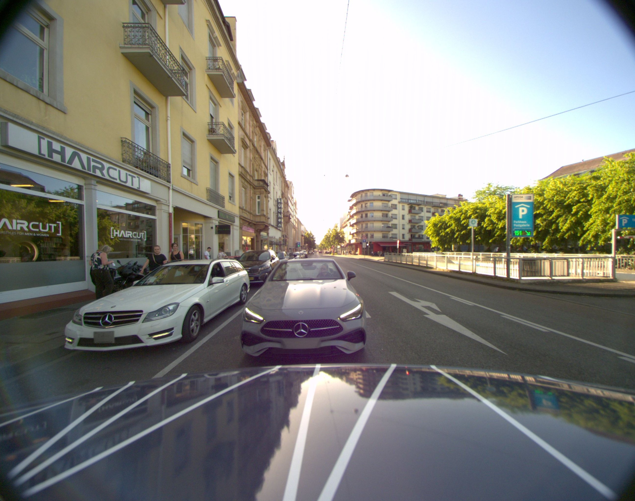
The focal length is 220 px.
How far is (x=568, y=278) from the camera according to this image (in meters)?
9.51

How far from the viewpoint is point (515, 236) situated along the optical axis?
10.2m

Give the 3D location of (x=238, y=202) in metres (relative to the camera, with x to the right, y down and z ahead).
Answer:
(-6.83, -4.32, 18.99)

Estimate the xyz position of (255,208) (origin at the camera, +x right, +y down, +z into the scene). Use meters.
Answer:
(-6.69, -4.77, 23.75)

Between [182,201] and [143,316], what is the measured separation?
30.8 ft

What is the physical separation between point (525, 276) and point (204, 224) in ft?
55.6

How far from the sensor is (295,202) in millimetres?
70606

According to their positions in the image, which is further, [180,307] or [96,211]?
[96,211]

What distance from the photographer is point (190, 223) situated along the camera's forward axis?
44.4 ft

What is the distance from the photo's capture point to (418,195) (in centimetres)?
6695

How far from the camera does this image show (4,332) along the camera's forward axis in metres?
4.50

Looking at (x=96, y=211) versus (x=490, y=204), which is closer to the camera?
(x=96, y=211)

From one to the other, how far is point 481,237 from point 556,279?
19.5 metres

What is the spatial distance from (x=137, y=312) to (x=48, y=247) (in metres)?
10.9

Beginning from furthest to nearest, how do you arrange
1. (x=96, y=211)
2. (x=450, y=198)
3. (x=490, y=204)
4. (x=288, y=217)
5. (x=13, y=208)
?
(x=450, y=198) > (x=288, y=217) > (x=490, y=204) > (x=13, y=208) > (x=96, y=211)

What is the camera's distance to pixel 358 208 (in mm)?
64909

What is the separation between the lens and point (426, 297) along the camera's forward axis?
25.0 ft

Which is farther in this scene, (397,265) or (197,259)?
(397,265)

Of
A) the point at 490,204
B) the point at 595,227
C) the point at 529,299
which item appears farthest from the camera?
the point at 490,204

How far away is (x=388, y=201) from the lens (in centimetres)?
6230

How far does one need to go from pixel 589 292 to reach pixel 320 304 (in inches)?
423

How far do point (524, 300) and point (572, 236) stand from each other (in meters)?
16.9

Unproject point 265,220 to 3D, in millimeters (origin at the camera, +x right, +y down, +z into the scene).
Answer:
(-5803, -3530, 24403)
